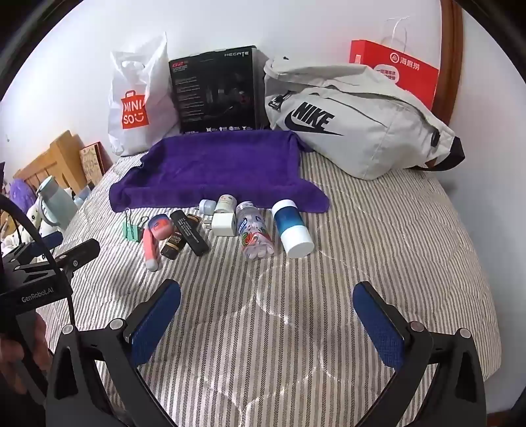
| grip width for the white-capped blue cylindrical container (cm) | 3.4 |
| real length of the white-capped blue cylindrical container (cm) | 8.0 |
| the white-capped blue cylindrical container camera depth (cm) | 23.7 |
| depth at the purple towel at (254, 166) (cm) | 38.1 |
